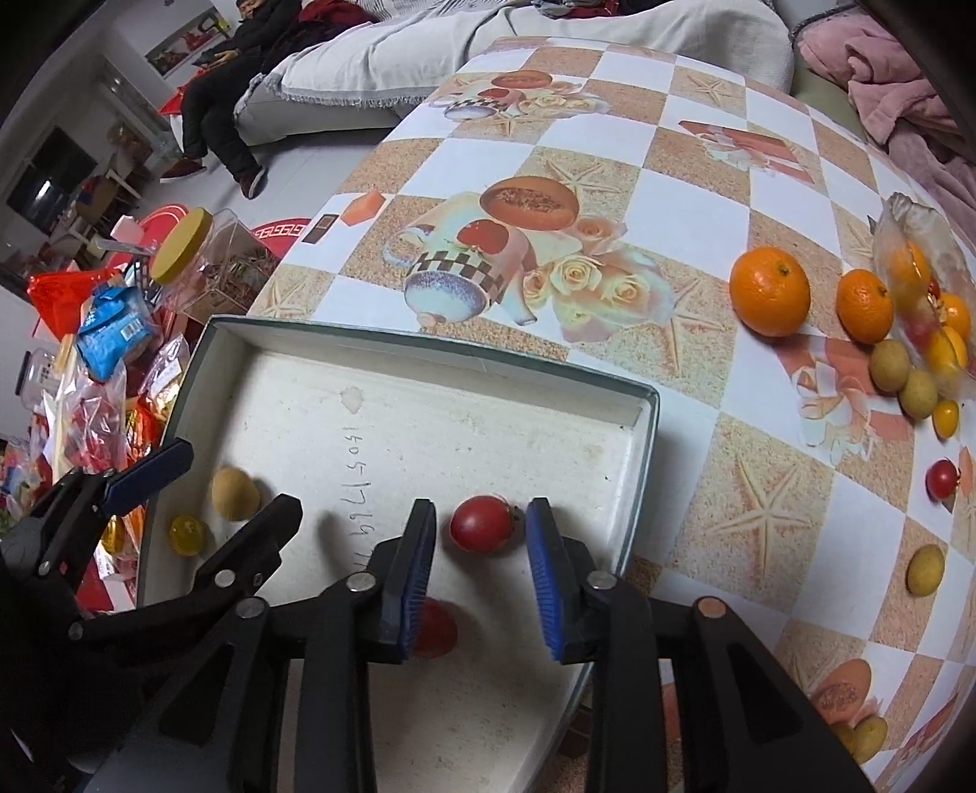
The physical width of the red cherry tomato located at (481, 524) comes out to 0.8 in.
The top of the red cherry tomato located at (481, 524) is 0.8 in above the table.
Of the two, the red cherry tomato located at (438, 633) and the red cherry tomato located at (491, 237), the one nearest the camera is the red cherry tomato located at (438, 633).
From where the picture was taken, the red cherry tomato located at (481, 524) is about 4.6 in away.
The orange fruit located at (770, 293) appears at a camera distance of 4.2 in.
